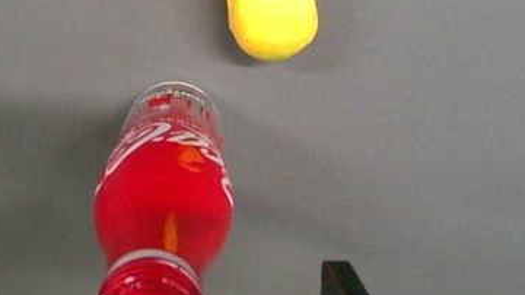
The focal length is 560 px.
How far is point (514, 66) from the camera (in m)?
0.308
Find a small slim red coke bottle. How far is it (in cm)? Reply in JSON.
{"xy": [164, 202], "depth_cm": 17.9}
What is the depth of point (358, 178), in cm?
32.1
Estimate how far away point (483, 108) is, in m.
0.313
